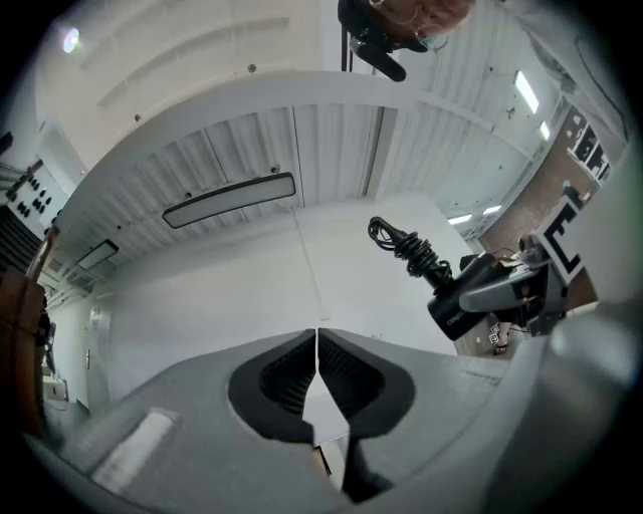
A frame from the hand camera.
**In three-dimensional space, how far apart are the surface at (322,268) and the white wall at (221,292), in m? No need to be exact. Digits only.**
1.01

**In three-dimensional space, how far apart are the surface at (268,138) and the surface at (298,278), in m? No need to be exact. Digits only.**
1.30

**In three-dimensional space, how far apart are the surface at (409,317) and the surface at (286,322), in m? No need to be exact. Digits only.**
1.04

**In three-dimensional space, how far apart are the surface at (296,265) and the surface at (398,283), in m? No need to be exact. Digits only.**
0.98

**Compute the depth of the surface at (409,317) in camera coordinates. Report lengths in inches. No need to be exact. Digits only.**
45

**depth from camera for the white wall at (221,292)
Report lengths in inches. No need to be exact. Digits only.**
52

